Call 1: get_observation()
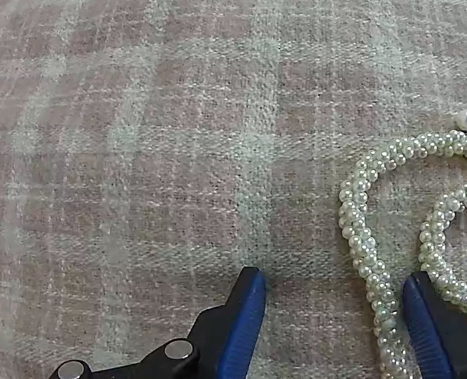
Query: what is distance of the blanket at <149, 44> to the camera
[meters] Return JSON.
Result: {"result_m": 0.146}
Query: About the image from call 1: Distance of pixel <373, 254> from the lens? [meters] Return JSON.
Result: {"result_m": 0.109}
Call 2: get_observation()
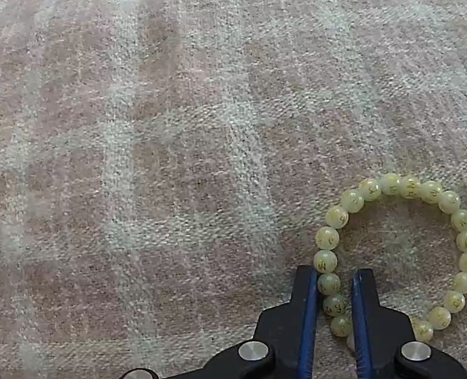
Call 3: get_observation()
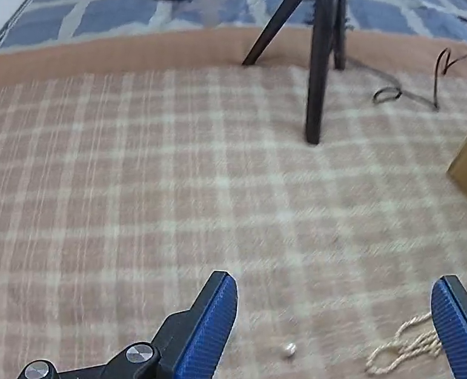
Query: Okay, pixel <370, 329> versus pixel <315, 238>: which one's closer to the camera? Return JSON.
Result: {"result": "pixel <370, 329>"}
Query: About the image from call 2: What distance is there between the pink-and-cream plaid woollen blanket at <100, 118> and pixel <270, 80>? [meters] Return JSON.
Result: {"result_m": 0.069}
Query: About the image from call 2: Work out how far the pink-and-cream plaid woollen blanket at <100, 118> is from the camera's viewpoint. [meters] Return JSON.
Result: {"result_m": 0.141}
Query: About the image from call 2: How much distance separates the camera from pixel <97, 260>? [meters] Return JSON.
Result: {"result_m": 0.124}
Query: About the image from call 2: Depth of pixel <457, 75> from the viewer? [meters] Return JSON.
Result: {"result_m": 0.133}
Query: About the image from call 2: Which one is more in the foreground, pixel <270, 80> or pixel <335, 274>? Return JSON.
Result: {"result": "pixel <335, 274>"}
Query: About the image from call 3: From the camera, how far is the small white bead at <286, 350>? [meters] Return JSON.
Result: {"result_m": 0.243}
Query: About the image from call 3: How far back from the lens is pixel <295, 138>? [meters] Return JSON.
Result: {"result_m": 0.360}
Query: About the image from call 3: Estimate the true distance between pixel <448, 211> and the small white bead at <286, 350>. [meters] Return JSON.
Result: {"result_m": 0.203}
